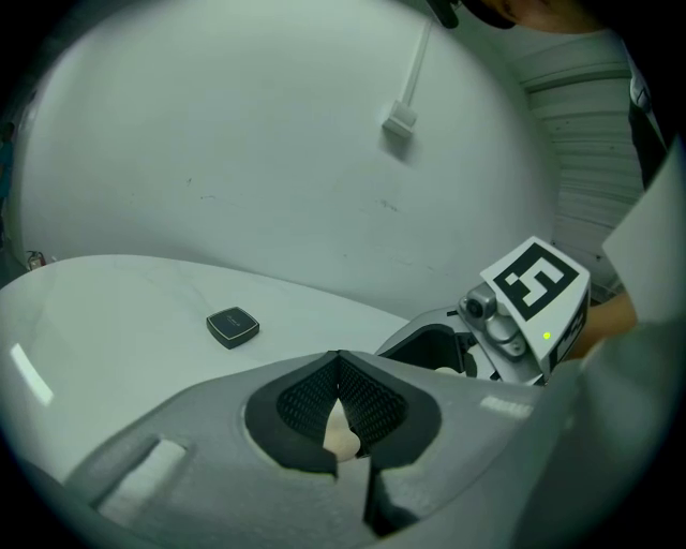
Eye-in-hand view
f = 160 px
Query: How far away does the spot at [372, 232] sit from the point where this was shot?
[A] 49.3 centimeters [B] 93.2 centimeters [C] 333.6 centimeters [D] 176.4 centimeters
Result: A
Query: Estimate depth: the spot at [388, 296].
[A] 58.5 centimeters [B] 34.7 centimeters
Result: A
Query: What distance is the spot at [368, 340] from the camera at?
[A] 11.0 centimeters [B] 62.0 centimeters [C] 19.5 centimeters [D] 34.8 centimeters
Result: D
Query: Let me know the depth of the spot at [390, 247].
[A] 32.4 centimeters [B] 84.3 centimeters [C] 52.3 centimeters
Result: C
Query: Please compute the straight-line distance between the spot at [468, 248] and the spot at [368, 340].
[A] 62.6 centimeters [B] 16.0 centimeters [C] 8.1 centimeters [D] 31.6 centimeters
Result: A
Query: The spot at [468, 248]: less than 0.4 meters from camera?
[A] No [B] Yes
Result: A
